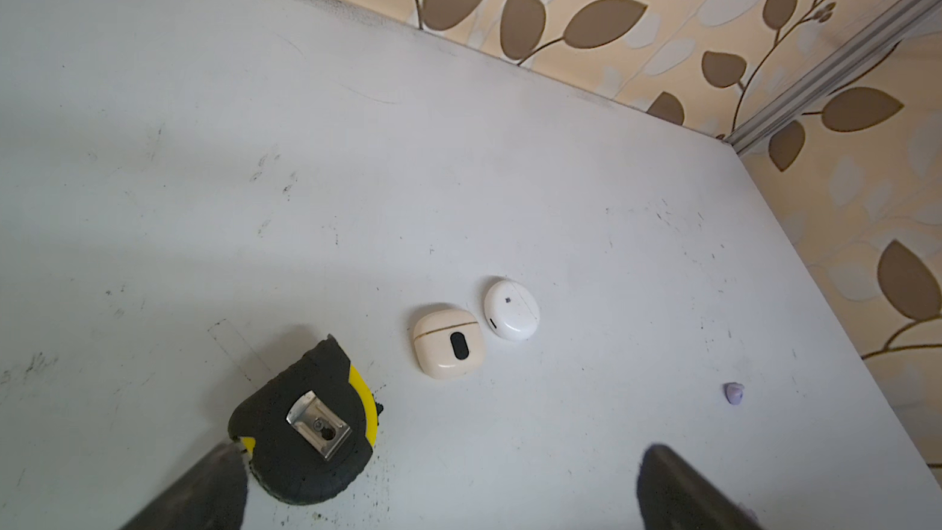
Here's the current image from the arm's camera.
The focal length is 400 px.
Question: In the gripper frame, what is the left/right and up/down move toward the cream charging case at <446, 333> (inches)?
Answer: Right by 0.2 in and down by 3.9 in.

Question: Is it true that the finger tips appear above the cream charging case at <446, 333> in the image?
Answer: No.

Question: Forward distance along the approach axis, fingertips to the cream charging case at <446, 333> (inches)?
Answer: Approx. 6.7 in.

